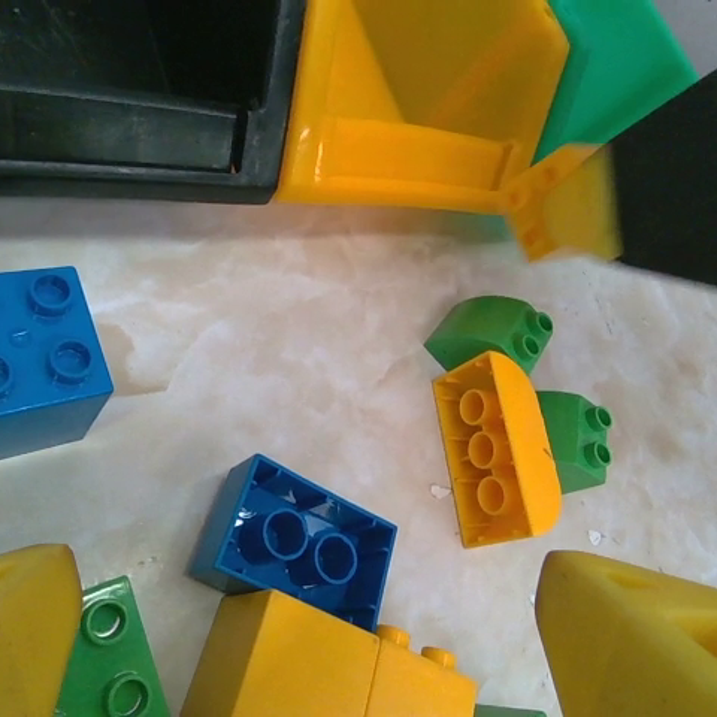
What is the projected distance from the fingertips to the black bin at (60, 91) along the approach direction? Answer in a sentence.
In the gripper's forward direction, the gap from the tips to the black bin at (60, 91) measures 8.7 cm.
Moving forward 3 cm along where it's aimed, does the hand stay short of the upside-down blue brick at (299, 538)?
Yep
Lateral offset direction of the green brick at (578, 441) relative to the TCP: left or right? Answer in a sentence.
In the photo, the green brick at (578, 441) is found to the right of the gripper.
Please say distance from gripper finger tip until the curved yellow brick at (493, 471). Answer in a sentence.
Measured at the fingertips, my distance to the curved yellow brick at (493, 471) is 12.9 cm.
Find the distance between the green brick at (578, 441) and the camera. Answer in a sentence.
The green brick at (578, 441) has a depth from the camera of 21.5 cm.
Homework: given the wrist camera view, must the robot's hand move up or down to point directly at the black bin at (60, 91)? Answer in a sentence.
Seen from the hand camera, aiming at the black bin at (60, 91) calls for a shift up.
Lateral offset, tool tip to the black bin at (60, 91)? Answer in a sentence.
The left-right offset of the black bin at (60, 91) with respect to the end effector is 6.1 cm to the left.
